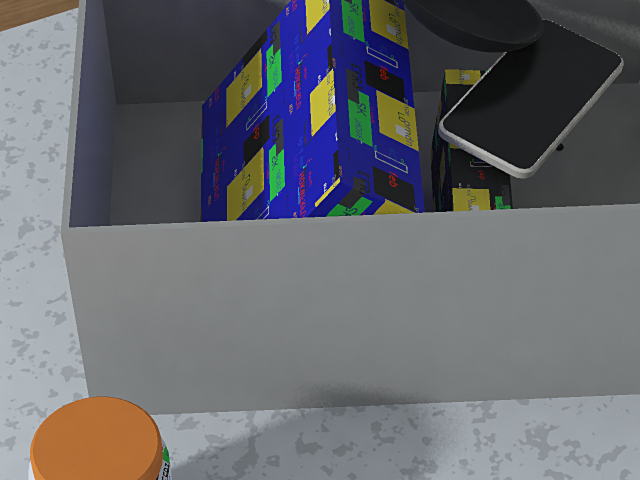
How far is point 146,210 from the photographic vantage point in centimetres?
138.2

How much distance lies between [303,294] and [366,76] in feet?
0.52

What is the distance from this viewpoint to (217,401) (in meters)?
1.25

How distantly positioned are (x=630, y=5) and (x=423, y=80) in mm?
161

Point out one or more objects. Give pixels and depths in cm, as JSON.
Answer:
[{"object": "box", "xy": [315, 119], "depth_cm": 122.5}, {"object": "phone", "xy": [531, 100], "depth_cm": 127.5}]

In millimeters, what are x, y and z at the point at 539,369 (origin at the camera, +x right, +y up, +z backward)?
(139, -82, -1238)

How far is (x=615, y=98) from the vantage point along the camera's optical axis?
1451mm

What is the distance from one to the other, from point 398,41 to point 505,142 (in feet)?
0.36

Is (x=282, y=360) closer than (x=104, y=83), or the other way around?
(x=282, y=360)

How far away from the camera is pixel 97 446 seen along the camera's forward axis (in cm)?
110.6

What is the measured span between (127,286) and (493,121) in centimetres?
26.4

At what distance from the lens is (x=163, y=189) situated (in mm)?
1396

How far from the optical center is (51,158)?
142.5cm

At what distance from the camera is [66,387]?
50.19 inches

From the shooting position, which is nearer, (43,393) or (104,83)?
(43,393)

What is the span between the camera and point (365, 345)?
1.22 m

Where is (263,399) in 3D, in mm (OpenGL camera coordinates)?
(-36, -102, -1250)
